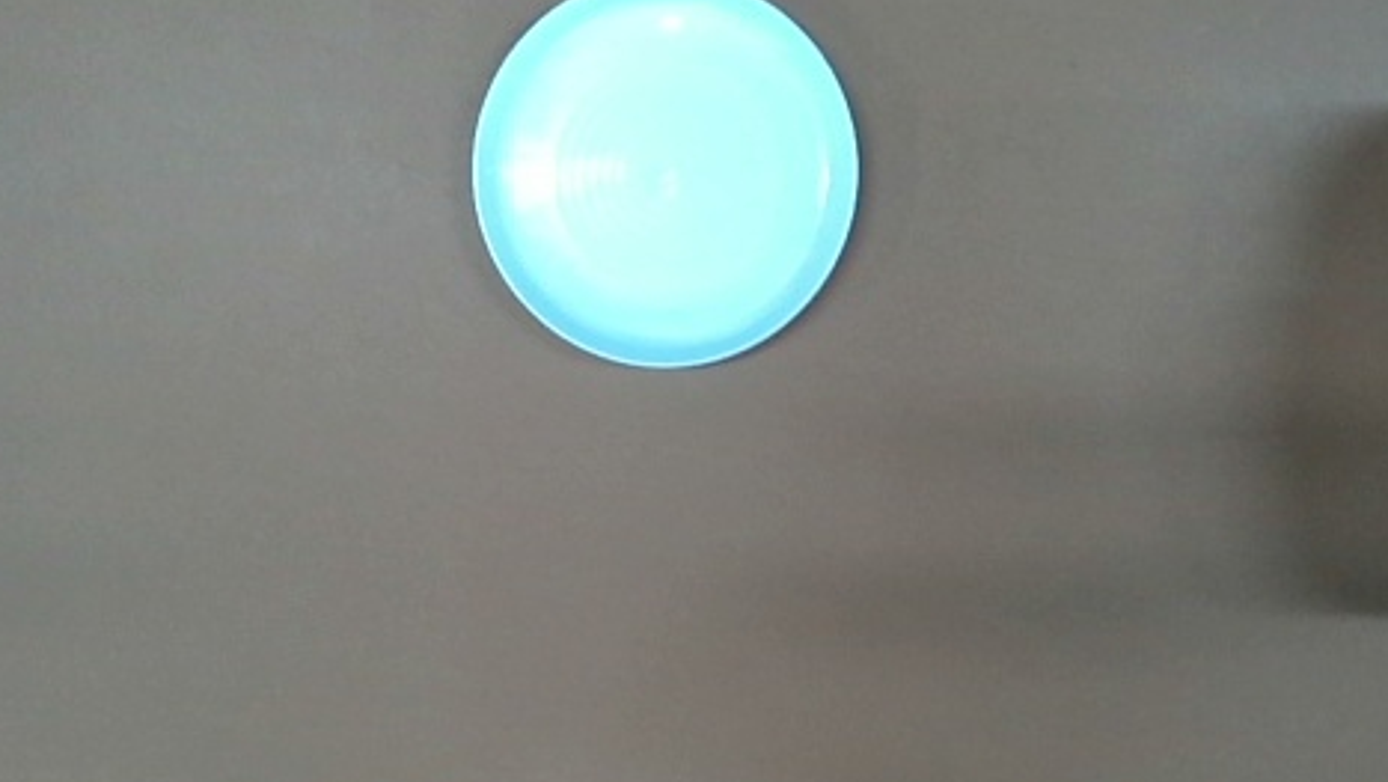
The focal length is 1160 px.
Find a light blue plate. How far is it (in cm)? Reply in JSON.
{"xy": [664, 135], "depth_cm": 56.5}
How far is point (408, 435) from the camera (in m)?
0.596
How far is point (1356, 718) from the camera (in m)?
0.609
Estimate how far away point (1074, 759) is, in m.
0.616
